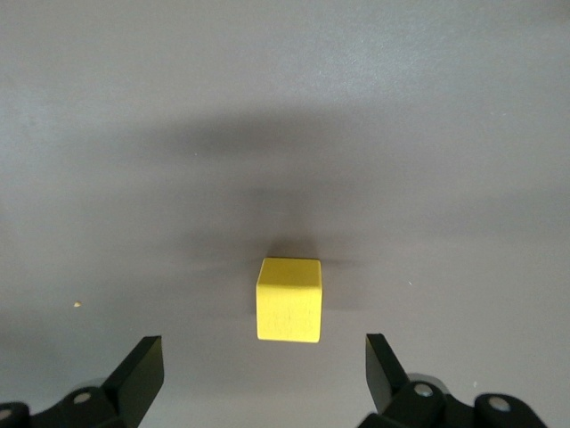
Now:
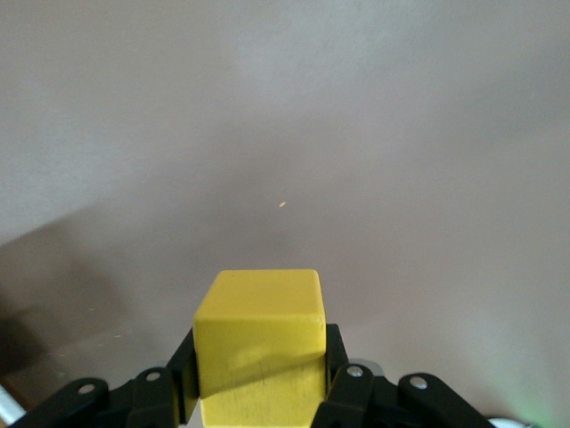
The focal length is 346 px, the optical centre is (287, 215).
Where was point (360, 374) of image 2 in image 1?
on the gripper
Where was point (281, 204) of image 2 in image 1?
[75, 303]
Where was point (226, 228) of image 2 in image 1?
[2, 308]
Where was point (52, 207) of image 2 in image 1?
out of view
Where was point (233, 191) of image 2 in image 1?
[16, 269]
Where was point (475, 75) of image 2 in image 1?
[339, 239]
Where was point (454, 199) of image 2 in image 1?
[286, 366]
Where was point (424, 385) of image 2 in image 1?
on the gripper
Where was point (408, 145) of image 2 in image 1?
[240, 291]
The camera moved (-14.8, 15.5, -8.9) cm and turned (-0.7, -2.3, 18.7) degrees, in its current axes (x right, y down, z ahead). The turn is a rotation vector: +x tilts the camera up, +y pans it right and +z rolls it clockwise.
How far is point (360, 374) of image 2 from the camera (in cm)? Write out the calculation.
Same point in image 1: it moves with the camera, so can't triangulate
Estimated depth ~ 11.3 cm
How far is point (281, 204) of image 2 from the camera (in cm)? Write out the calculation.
Same point in image 1: (75, 303)
Lens distortion: small
Corrected for the turn = (75, 303) rotated by (0.7, 2.3, -18.7) degrees = (132, 356)
Disparity in y = 356 - 204 = 152 px
Pixels from centre = 356 - 215 = 141 px
Depth = (focal length * move down - pixels from centre * move ahead) / disparity = (346 * 15.5 - 141 * (-8.9)) / 152 = (5363 - (-1254.9)) / 152 = 6617.9 / 152 = 43.5 cm
